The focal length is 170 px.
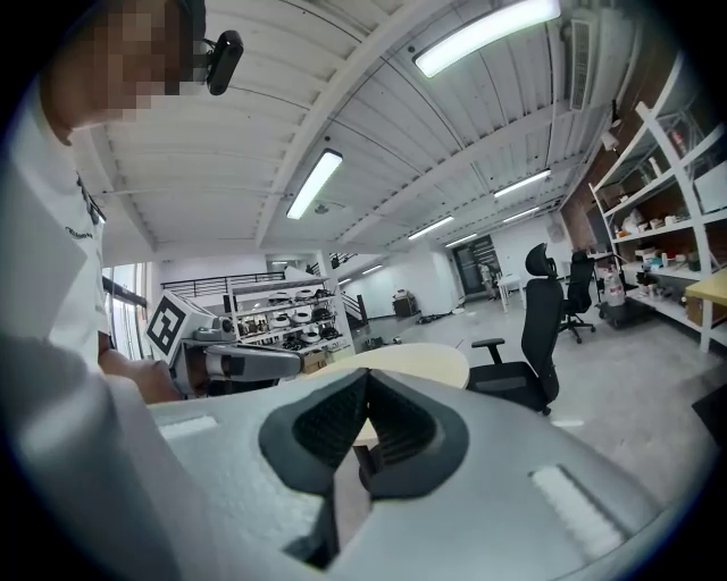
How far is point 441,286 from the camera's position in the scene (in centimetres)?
462.2

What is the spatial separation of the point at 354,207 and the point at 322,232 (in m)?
1.175

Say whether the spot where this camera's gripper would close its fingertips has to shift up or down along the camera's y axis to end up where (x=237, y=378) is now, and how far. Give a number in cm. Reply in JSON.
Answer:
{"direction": "down", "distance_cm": 4.0}

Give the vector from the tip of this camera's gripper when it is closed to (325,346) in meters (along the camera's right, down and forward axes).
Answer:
(-0.809, 1.068, 2.941)

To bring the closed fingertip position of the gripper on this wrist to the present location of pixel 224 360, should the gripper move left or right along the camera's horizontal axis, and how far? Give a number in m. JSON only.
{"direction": "left", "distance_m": 0.138}

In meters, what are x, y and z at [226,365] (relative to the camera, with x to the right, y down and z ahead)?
(-0.143, 0.080, 0.134)

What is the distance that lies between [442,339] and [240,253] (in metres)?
4.155

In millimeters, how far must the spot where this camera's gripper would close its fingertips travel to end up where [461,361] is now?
818

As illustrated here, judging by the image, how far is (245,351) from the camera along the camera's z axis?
0.151 m

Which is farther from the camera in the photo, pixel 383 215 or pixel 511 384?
pixel 383 215

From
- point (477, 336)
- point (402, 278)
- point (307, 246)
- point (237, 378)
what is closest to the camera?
point (237, 378)

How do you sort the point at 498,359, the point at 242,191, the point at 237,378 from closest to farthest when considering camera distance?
1. the point at 237,378
2. the point at 498,359
3. the point at 242,191

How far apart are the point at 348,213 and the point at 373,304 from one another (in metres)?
3.408

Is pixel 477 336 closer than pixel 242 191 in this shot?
No

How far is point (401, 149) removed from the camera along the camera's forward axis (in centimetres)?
173.7

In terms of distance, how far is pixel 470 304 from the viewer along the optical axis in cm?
497.6

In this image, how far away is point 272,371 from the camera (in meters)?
0.152

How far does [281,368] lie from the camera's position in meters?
0.158

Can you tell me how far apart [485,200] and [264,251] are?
482.5 centimetres

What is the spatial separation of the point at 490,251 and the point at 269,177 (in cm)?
558.2

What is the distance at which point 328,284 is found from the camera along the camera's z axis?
359.5 cm

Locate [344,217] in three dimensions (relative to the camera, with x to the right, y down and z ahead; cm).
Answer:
(-46.2, -131.1, 308.7)

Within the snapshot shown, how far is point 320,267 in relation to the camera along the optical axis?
3707 mm

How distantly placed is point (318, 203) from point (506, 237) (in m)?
5.237

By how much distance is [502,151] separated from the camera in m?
1.822

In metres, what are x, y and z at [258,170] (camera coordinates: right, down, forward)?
(-1.213, -1.271, 1.476)

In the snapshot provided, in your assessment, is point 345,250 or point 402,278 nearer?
point 345,250
